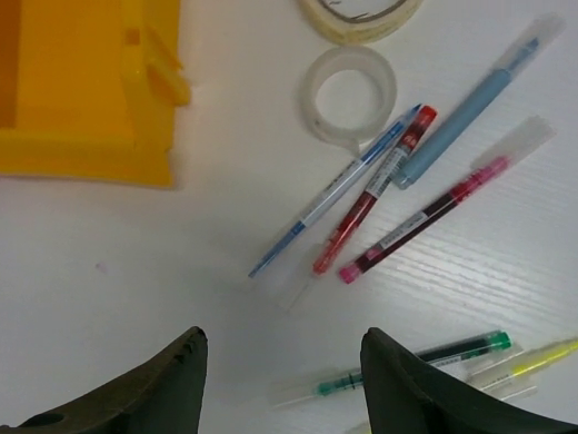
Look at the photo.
Q1. Does the outlying green pen at <468, 347> appear on the left or right relative to the tool tip?
Options: right | left
A1. right

Q2. Approach-axis distance from fingertips to the outlying green pen at <468, 347>, please.
Options: 0.8 cm | 1.4 cm | 4.8 cm | 2.6 cm
A2. 4.8 cm

